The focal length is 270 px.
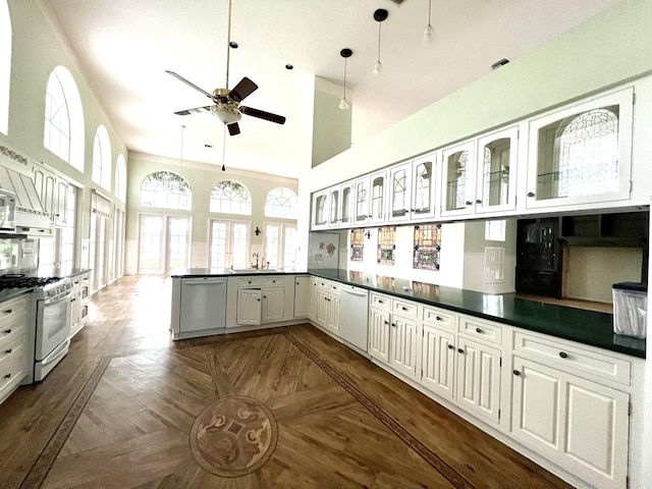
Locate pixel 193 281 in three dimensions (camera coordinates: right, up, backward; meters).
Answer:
(-1.82, -0.51, -3.63)

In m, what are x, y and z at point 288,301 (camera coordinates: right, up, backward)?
(-0.60, -0.91, -4.29)

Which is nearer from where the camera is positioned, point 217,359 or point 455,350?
point 455,350

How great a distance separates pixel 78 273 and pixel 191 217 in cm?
660

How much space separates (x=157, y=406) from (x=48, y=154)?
3.86m

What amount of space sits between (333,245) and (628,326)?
3.85 m

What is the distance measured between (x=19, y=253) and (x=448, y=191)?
5009 mm

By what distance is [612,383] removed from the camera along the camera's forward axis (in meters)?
1.33

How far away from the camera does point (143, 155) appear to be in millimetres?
9047

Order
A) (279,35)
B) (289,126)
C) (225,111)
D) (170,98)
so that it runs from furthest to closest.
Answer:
(289,126) > (170,98) > (279,35) > (225,111)

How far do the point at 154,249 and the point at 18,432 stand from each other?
8.51 m

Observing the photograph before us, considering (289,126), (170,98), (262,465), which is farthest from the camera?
(289,126)

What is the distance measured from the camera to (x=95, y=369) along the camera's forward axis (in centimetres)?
268

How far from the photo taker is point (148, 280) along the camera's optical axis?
8.05m

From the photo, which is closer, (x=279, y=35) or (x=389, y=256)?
(x=279, y=35)

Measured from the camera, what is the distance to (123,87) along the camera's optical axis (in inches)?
198

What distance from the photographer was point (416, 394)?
2.40 m

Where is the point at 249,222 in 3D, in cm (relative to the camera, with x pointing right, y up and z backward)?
(-310, 88, -1073)

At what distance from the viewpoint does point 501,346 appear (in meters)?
1.79

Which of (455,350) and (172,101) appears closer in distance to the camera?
(455,350)

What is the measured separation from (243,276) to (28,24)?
3.72m

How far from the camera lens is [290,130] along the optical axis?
6.88 metres

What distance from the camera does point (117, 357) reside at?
9.77 ft
